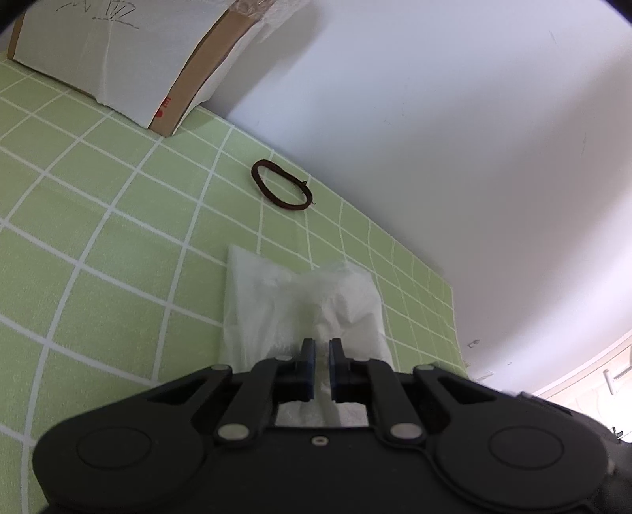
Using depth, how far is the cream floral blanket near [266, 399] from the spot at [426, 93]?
I can't answer that: there isn't a cream floral blanket in the photo.
Point to a green grid mat, then give the depth in cm.
[99, 237], 11.1 cm
